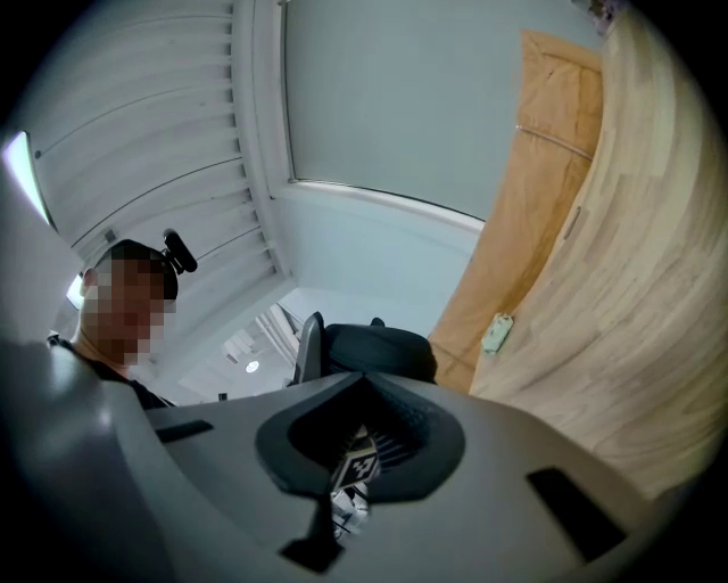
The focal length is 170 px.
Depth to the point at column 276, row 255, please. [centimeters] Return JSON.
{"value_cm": 182.1}

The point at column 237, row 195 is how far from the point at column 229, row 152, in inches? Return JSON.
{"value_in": 16.3}

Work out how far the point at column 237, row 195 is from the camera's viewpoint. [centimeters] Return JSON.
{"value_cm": 130.1}

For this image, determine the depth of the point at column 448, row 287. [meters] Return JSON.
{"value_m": 0.868}

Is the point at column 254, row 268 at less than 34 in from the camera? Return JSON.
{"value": false}

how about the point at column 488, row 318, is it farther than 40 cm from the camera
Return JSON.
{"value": true}

